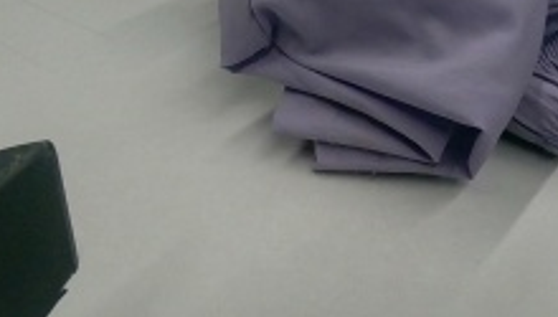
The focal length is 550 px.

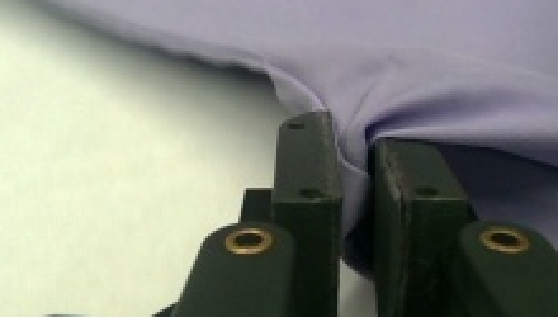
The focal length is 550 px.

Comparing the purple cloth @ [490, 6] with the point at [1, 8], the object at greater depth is the point at [1, 8].
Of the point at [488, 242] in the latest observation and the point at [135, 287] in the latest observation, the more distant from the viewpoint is the point at [135, 287] in the latest observation.
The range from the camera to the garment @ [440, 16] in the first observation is sixteen centimetres.
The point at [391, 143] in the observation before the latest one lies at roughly seventeen centimetres from the camera.
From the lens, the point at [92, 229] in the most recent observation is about fourteen centimetres away.
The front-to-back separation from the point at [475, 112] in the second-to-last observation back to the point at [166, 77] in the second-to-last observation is seven centimetres.
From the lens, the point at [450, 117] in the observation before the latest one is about fifteen centimetres away.
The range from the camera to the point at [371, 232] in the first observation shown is sixteen centimetres.
